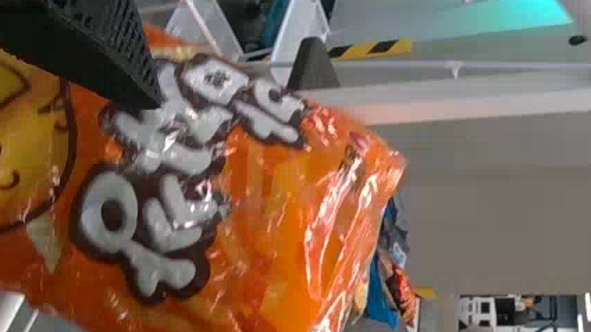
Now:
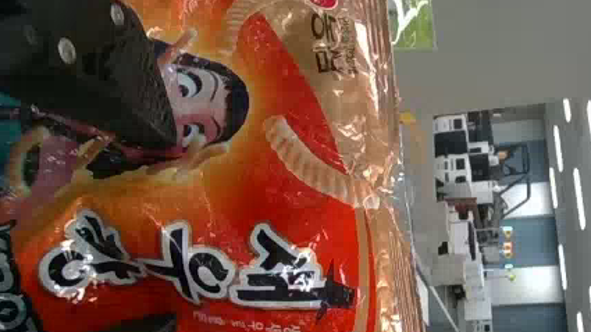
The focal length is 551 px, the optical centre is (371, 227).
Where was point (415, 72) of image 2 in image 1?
[438, 252]
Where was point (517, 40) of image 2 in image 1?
[548, 234]
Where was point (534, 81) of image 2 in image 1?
[564, 272]
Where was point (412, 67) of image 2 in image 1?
[436, 247]
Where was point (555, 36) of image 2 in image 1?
[588, 234]
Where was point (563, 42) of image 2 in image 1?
out of view
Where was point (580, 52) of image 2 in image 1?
out of view
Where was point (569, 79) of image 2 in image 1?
out of view
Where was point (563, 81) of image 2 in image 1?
out of view
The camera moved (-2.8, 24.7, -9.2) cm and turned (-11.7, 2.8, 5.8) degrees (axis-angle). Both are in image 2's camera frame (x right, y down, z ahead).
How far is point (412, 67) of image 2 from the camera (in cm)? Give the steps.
In image 1: (436, 247)
Lens distortion: small
Corrected for the turn = (436, 247) rotated by (11.7, -2.8, -5.8) degrees = (405, 129)
Parallax in y = 129 - 67 = 62 px
Pixels from centre = 129 - 227 = -98 px
Depth = (focal length * move down - pixels from centre * move ahead) / parallax = (551 * 24.7 - (-98) * (-9.2)) / 62 = (13609.7 - 901.6) / 62 = 12708.1 / 62 = 205.0 cm
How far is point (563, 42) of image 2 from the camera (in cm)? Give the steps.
In image 1: out of view, so can't triangulate
Depth: about 188.0 cm
